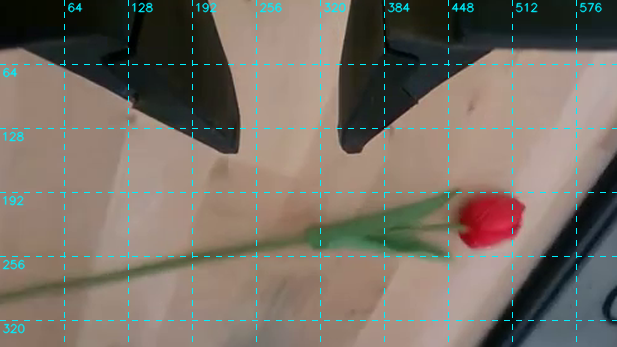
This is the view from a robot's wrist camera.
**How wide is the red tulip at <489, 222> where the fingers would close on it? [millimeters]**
41

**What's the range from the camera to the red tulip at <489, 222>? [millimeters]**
257

